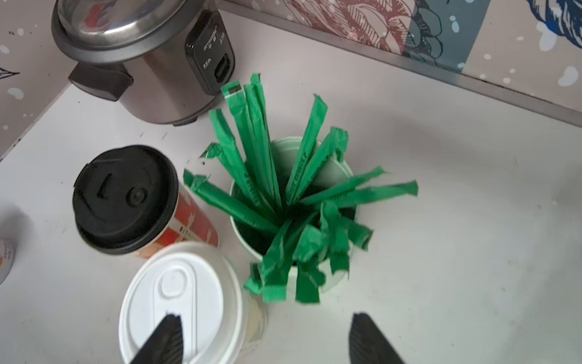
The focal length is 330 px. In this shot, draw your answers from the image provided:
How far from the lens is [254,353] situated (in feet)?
1.237

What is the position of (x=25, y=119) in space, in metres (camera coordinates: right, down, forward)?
(-0.510, -0.112, 0.582)

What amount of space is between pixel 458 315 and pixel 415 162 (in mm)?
164

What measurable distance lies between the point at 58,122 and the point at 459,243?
0.622 m

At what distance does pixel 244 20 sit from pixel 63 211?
16.23 inches

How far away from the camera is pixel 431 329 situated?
0.369 meters

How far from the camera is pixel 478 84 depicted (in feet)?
1.581

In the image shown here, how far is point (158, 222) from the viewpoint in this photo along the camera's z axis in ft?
0.845

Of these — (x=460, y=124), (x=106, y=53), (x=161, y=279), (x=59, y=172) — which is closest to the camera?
(x=161, y=279)

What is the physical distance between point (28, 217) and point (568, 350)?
0.667 meters

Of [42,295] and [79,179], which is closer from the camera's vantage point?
[79,179]

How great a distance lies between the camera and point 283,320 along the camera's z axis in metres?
0.386

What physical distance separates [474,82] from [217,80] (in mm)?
369

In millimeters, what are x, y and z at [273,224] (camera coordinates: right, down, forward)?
(-16, 33, 294)

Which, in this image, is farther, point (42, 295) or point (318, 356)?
point (42, 295)

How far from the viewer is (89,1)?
1.111 feet

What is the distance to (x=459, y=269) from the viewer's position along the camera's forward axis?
38.6 cm

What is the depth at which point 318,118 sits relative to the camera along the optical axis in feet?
0.861

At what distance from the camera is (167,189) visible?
0.266 meters

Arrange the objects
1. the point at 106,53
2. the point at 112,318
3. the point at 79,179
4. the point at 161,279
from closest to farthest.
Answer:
the point at 161,279 < the point at 79,179 < the point at 106,53 < the point at 112,318

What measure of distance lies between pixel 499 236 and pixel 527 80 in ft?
0.701

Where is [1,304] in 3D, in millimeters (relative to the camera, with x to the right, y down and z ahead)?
(-383, 150, 425)
